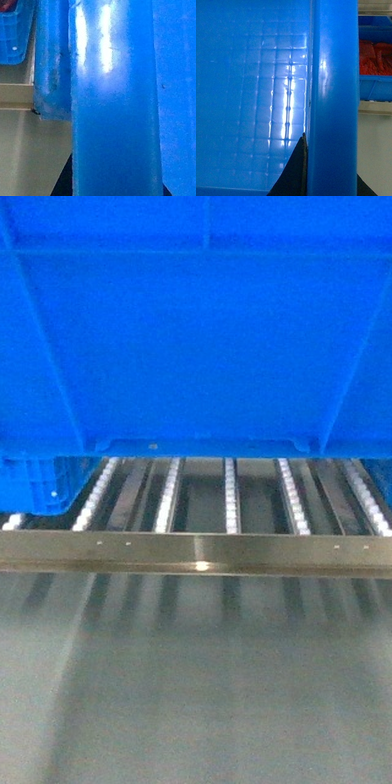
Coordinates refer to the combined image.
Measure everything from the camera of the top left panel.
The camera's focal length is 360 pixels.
Q: Could you estimate how far the spot at pixel [152, 188] is from the camera?
A: 0.03 metres
B: 0.07 metres
A: B
Q: I'd like the distance from the camera to the spot at pixel [80, 130].
A: 0.07 metres
B: 0.14 metres
C: 0.03 metres
A: A
Q: am i right that the spot at pixel [134, 38] is further from camera than the spot at pixel [0, 30]
A: No
B: Yes
A: A
Q: How far does the camera sit from the spot at pixel [146, 134]?
A: 0.07 metres
B: 0.10 metres
A: A
